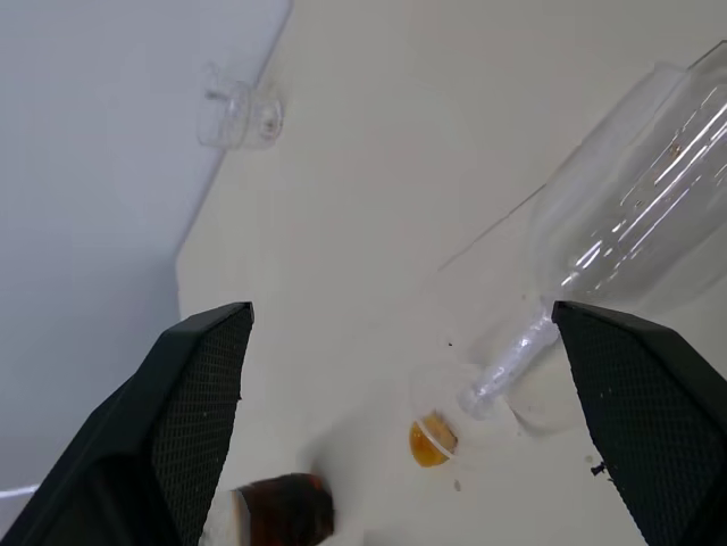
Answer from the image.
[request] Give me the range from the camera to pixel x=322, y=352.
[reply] 42.5 centimetres
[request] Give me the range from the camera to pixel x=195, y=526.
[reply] 6.9 centimetres
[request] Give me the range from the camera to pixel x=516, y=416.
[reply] 25.2 centimetres
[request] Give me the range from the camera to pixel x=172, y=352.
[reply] 7.0 centimetres
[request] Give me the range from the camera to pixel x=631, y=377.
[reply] 7.5 centimetres
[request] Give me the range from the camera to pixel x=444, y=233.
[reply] 31.0 centimetres
